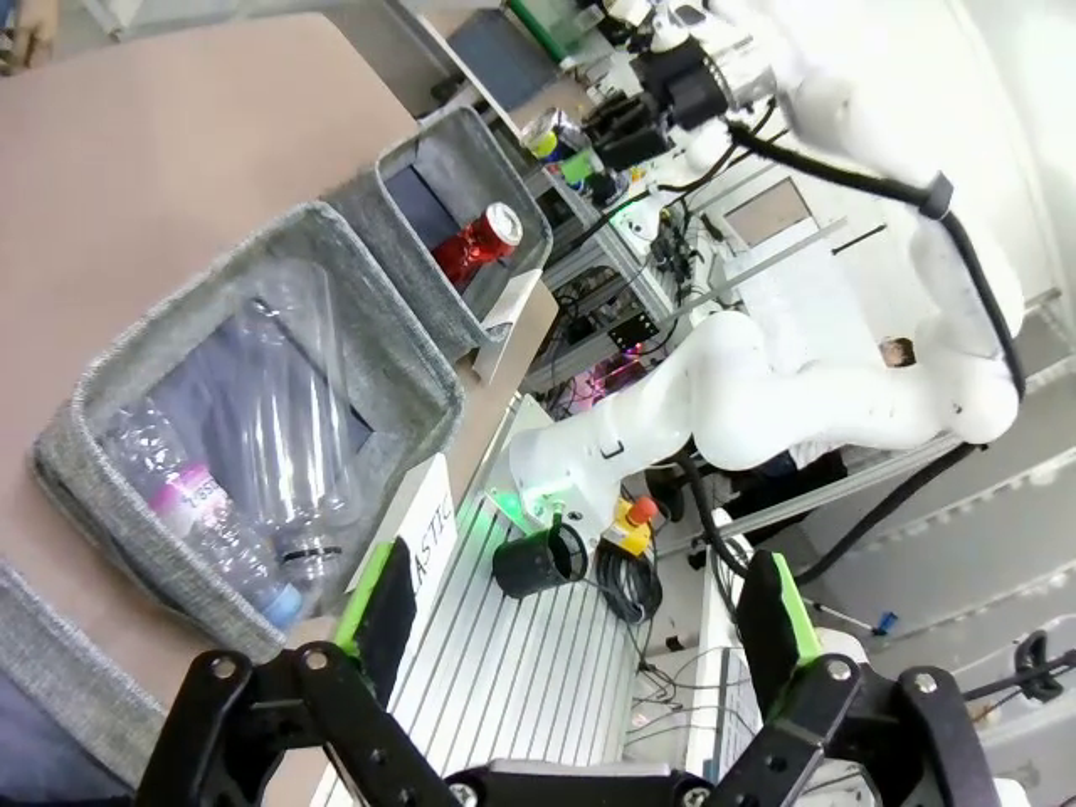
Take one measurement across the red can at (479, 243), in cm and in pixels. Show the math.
True size ≈ 4.8 cm
Opposite edges: (466, 226), (493, 260)
Size in pixels = √((493 − 466)² + (260 − 226)²) = 43 px
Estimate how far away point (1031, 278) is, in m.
2.542
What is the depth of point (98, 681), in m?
0.260
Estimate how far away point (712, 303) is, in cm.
191.5
